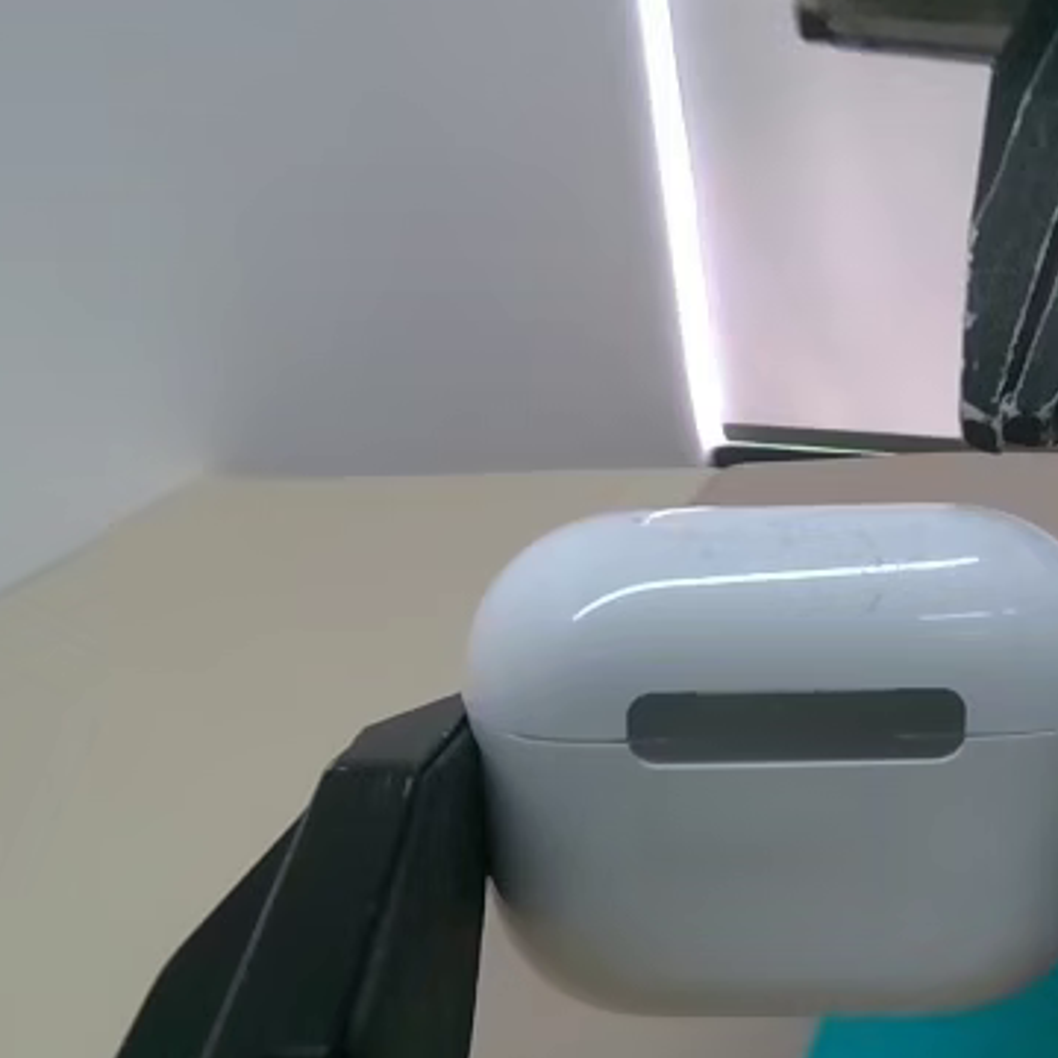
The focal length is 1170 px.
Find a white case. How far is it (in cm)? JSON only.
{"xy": [792, 745], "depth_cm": 8.6}
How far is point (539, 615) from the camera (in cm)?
8.1
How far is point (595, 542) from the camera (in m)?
0.08
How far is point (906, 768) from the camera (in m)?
0.09
